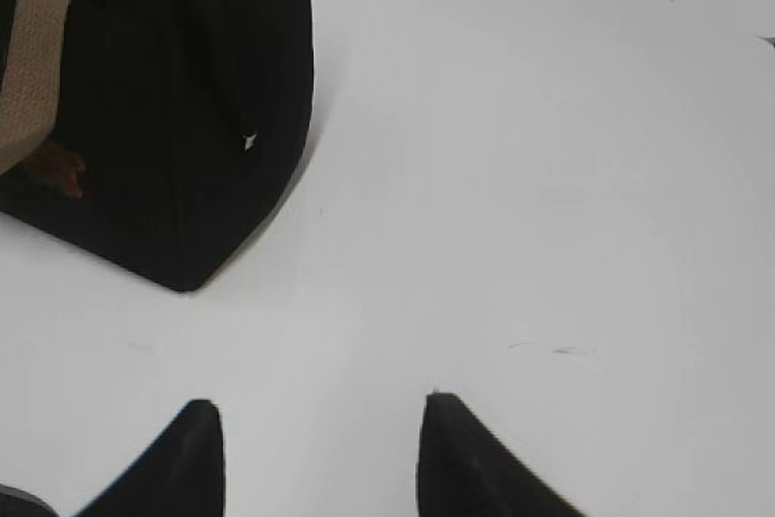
How far does the TCP still need to travel forward to reach the level of the black bag at (163, 126)? Use a full sentence. Along the tool axis, the black bag at (163, 126) sits beyond the tool tip by 9.0 in.
What planar nudge makes the fingers point straight at the black bag at (163, 126)? Use a full sentence. Relative to where the gripper currently aims, the black bag at (163, 126) lies 2.8 in to the left and 0.7 in up.
